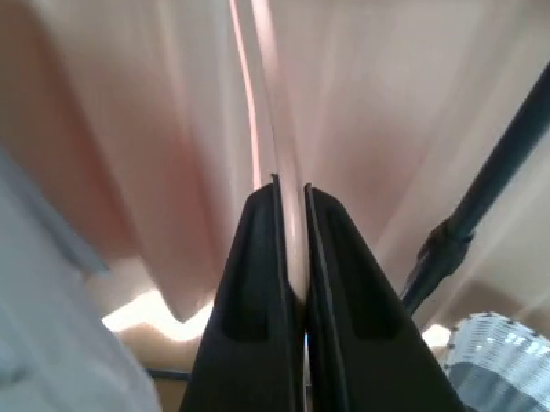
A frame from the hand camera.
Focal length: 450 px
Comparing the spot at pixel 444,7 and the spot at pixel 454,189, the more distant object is the spot at pixel 454,189.
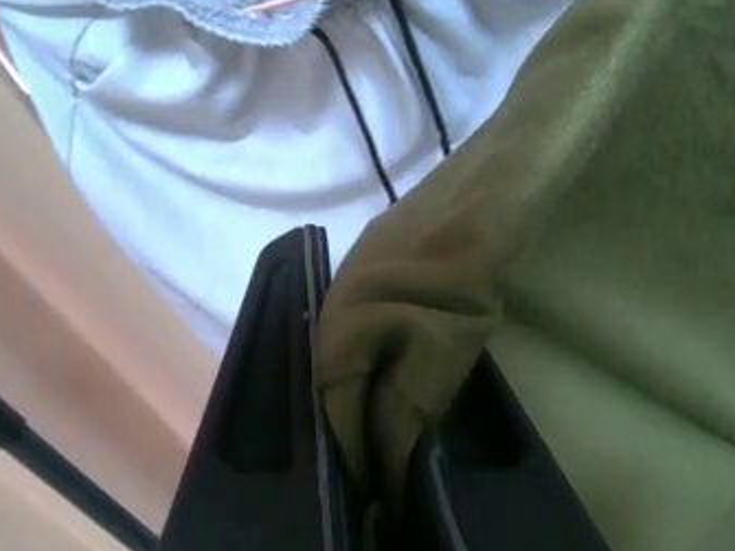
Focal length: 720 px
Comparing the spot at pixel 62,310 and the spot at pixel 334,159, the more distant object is the spot at pixel 62,310.
